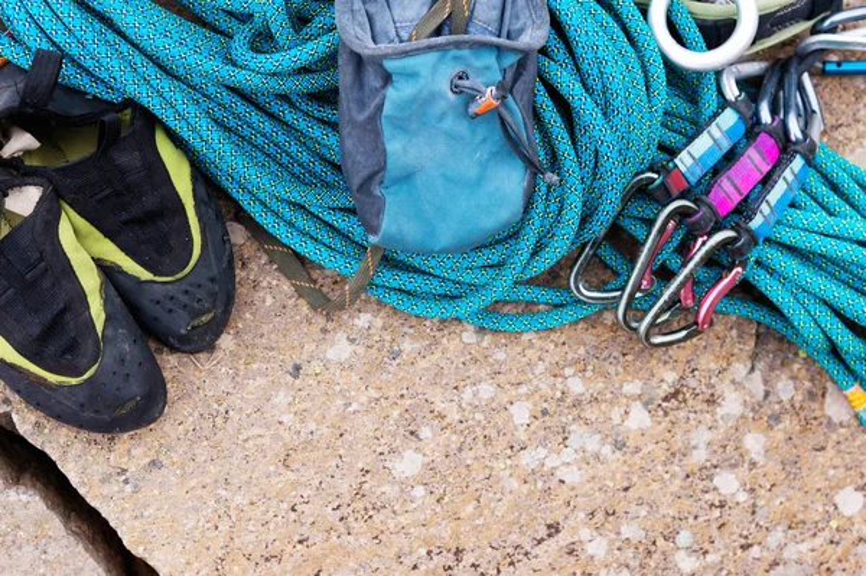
[request] Along the viewing direction, how far away is the oval carabiner at (647, 263), in millimetres? Roughly is fine. Just the number.
[reply] 883
[request] Along the viewing direction, how far away is the carabiner at (595, 246), in millimetres? Roughly is fine. Just the number.
[reply] 908
[request] Along the viewing direction, how far away is the spot at pixel (78, 19), in millimetres? Roughly is fine. Just the number.
[reply] 847
[request] Along the viewing direction, how far away is the spot at pixel (318, 438), in millimetres? Roughly is fine. Just the number.
[reply] 929
[request] Along the viewing direction, how far away is the spot at pixel (751, 110), in millimetres? Roughly is fine. Just the number.
[reply] 900
[request] Along the viewing direction, how far away is the spot at pixel (235, 215), in millimetres? Roughly is fine. Just the number.
[reply] 939
